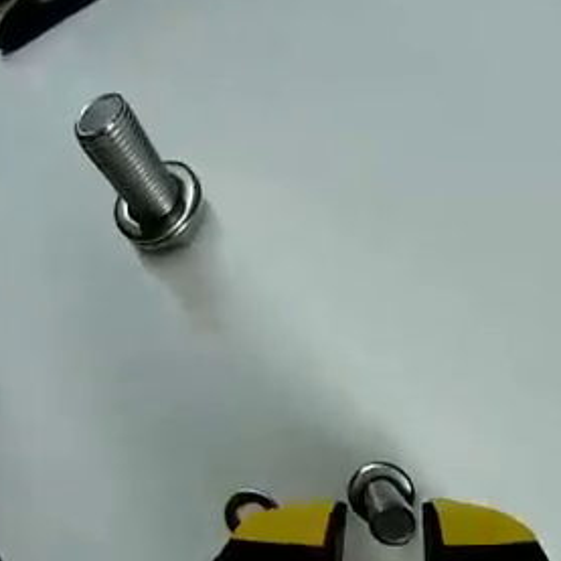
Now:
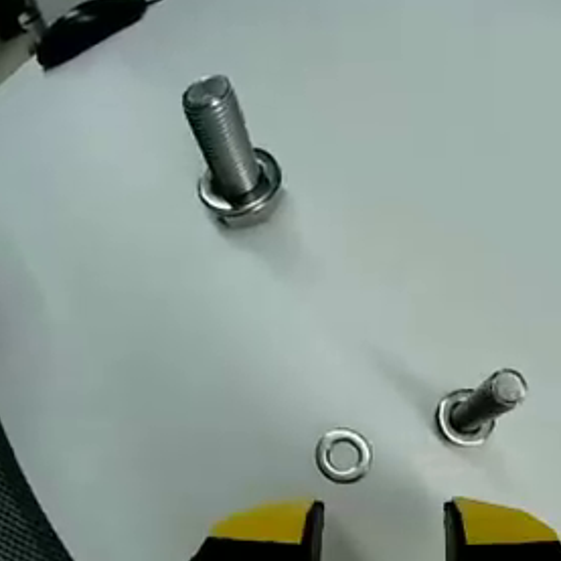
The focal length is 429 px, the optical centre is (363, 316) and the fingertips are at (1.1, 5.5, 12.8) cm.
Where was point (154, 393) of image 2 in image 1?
[79, 434]
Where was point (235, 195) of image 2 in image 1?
[153, 218]
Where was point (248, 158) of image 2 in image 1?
[161, 179]
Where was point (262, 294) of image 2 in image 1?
[181, 325]
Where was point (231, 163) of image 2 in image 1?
[143, 186]
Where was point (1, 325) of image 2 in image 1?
out of view
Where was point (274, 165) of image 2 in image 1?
[193, 180]
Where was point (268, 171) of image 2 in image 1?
[186, 188]
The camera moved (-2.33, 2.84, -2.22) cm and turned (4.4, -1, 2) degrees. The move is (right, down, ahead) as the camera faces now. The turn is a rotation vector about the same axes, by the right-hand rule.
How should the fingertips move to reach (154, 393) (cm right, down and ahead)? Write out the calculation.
Same point in image 1: (79, 434)
Lens distortion: too large to triangulate
Depth by eye ≈ 15.5 cm
Right of the camera ≈ -8.3 cm
Down from the camera ≈ 3.1 cm
From the fingertips = (right, down, depth) - fingertips = (-8.3, 3.1, 15.5) - (1.1, 5.5, 12.8) = (-9.4, -2.4, 2.7) cm
Between the fingers? no
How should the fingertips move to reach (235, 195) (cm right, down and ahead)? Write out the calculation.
Same point in image 1: (153, 218)
Lens distortion: too large to triangulate
Depth by eye ≈ 16.9 cm
Right of the camera ≈ -5.3 cm
Down from the camera ≈ -5.1 cm
From the fingertips = (right, down, depth) - fingertips = (-5.3, -5.1, 16.9) - (1.1, 5.5, 12.8) = (-6.4, -10.6, 4.1) cm
Between the fingers? no
